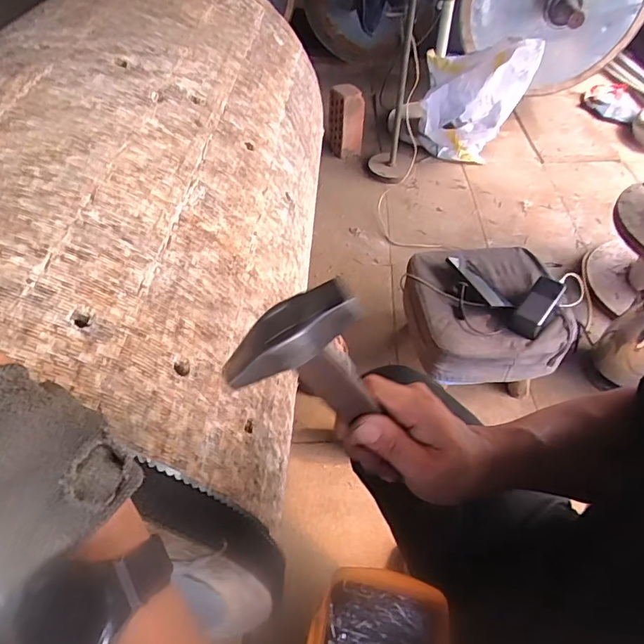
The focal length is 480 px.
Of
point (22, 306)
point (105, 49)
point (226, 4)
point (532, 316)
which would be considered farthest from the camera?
point (532, 316)

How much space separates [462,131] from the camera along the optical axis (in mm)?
1515

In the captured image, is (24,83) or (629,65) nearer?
(24,83)

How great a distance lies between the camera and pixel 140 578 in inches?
9.36

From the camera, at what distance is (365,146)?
1.690 m

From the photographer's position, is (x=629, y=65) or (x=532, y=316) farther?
(x=629, y=65)

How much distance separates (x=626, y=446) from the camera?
1.370 feet

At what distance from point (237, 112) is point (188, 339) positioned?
375 millimetres

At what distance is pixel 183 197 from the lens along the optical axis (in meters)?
0.487

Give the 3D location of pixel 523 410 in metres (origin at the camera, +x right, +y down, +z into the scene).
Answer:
(0.441, 0.193, 1.053)

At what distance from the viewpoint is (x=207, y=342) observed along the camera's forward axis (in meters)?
0.427

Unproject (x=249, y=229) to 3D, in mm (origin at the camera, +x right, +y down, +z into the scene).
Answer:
(-84, -107, 554)

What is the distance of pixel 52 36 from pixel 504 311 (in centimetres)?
82.2

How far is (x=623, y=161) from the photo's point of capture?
5.414 ft

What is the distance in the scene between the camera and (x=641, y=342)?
0.998 m

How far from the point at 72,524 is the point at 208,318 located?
23.2 cm

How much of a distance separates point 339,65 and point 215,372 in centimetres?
188.0

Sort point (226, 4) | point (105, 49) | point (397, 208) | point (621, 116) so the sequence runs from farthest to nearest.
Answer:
point (621, 116) > point (397, 208) > point (226, 4) > point (105, 49)

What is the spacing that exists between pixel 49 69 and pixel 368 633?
658 mm

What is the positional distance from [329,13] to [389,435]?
176.8 centimetres

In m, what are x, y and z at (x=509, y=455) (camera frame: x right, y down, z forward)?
(0.149, 0.106, 0.382)

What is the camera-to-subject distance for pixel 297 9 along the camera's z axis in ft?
6.175

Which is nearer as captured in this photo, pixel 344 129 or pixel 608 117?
pixel 344 129
